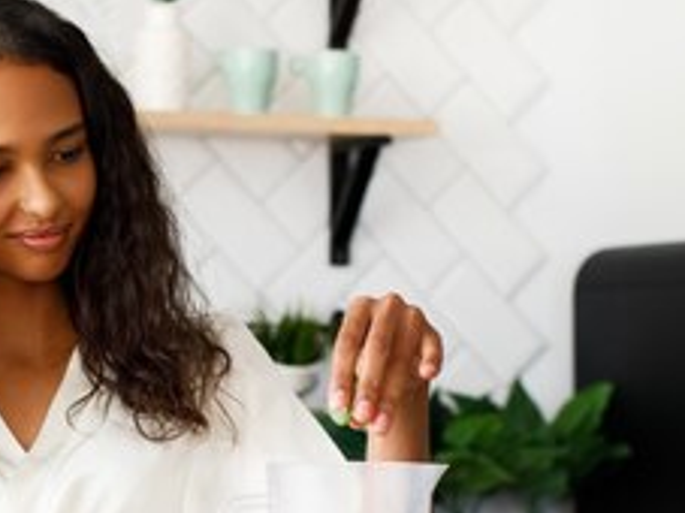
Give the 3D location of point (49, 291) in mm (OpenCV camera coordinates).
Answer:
(-285, 33, 2458)

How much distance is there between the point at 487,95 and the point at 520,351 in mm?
437

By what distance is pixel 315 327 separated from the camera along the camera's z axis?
156 inches

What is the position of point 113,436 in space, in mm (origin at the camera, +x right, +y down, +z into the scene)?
(-215, 168, 2368)

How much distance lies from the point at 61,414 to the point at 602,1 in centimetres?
222

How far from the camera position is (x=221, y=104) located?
13.4ft

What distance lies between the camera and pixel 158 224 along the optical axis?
2465mm

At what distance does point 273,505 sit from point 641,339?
236 cm

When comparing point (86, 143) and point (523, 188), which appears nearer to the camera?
point (86, 143)

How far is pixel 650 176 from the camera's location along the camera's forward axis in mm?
4421

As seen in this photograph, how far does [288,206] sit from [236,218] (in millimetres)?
93

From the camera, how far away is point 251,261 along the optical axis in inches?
162

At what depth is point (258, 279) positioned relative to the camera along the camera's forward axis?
412cm

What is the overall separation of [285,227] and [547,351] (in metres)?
0.53

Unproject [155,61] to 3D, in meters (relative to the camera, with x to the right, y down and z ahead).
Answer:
(-0.29, -0.30, 3.91)

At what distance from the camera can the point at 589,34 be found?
14.4 ft

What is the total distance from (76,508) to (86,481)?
0.09 feet

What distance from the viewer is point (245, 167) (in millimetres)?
4120

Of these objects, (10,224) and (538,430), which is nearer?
(10,224)

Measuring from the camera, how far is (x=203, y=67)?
4084 mm
